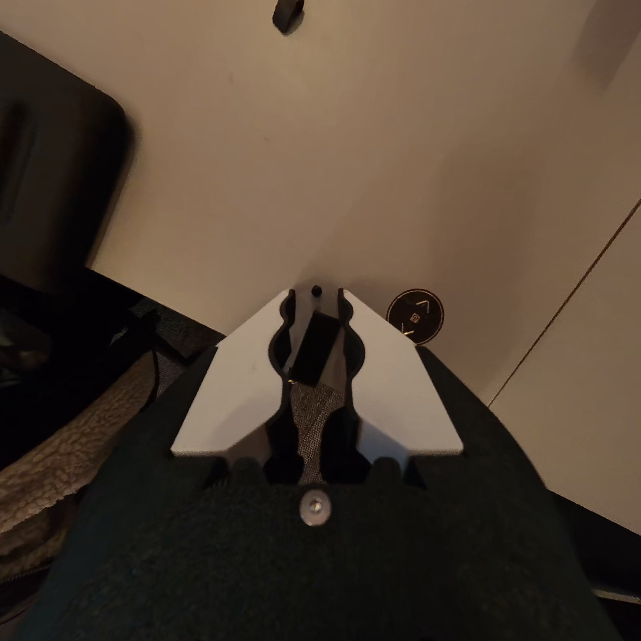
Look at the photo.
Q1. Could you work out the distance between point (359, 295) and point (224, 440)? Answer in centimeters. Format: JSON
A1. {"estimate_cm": 11.4}

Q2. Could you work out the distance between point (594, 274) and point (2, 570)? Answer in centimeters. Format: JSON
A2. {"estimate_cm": 53.5}

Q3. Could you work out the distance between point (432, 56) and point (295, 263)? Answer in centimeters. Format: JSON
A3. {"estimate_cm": 12.2}

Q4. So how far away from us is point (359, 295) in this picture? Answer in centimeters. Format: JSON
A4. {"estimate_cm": 15.9}

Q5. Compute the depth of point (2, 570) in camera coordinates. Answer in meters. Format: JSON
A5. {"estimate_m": 0.250}

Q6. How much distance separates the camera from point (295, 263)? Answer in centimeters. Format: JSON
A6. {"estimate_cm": 15.3}

